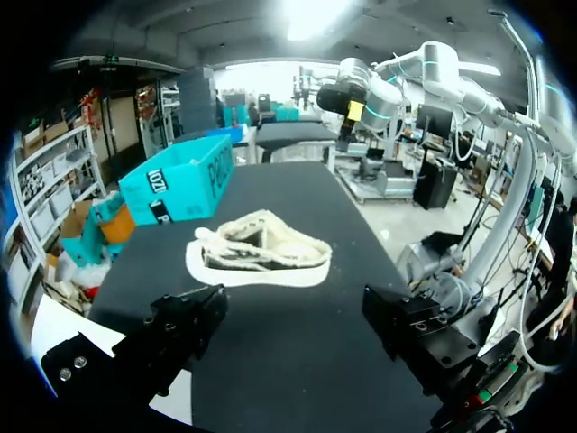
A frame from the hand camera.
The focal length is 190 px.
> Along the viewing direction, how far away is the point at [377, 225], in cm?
Depth: 163.1 cm.
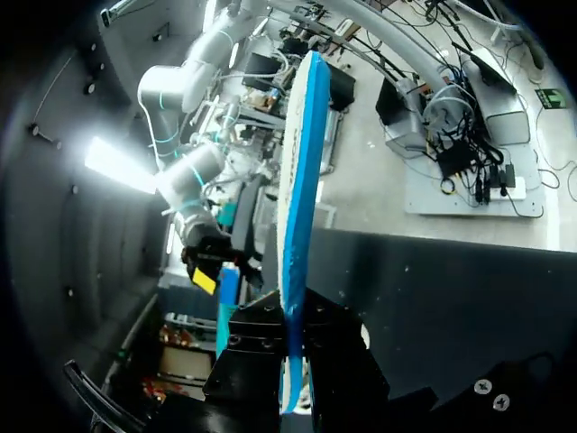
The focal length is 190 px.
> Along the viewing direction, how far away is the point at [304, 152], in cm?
Depth: 6.5 cm.
